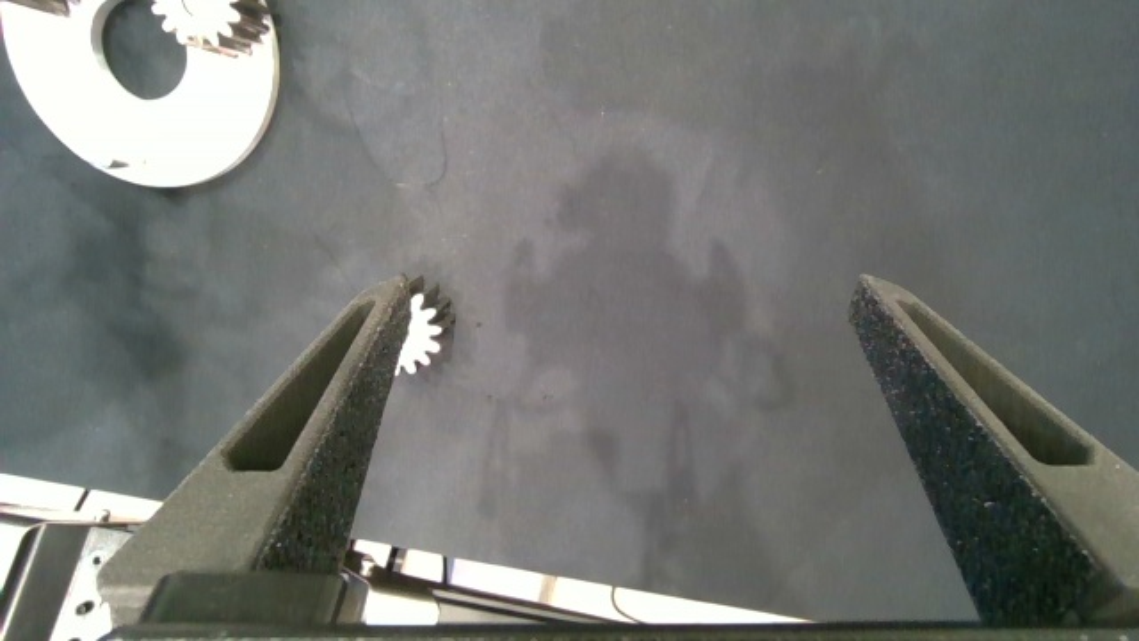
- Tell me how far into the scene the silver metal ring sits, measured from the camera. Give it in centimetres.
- Around 30.1 cm.
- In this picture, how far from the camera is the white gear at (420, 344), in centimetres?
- About 30.5 cm from the camera.
